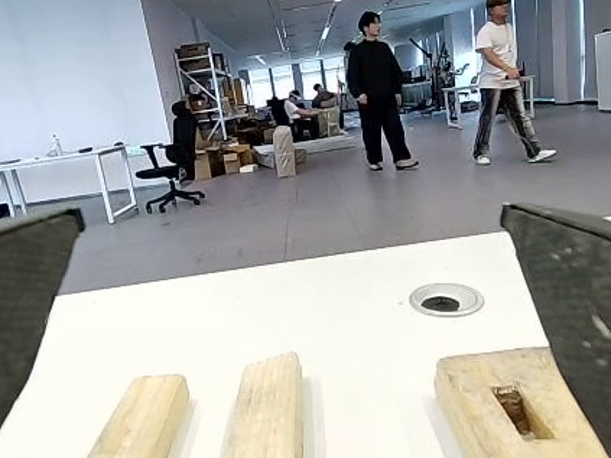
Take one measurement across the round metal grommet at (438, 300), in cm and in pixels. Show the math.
Actual size ≈ 6.5 cm
Edges: (410, 300), (483, 300)
Apparent size = 483 - 410 = 73 px
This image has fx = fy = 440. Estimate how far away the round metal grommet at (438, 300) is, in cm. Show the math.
Distance = focal length * actual size / apparent size = 440 * 6.5 / 73 = 39.2 cm
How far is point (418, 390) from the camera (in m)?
0.28
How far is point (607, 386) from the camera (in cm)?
6.3
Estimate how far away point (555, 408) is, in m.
0.22
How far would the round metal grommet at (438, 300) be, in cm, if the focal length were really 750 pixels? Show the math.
Distance = focal length * actual size / apparent size = 750 * 6.5 / 73 = 66.8 cm
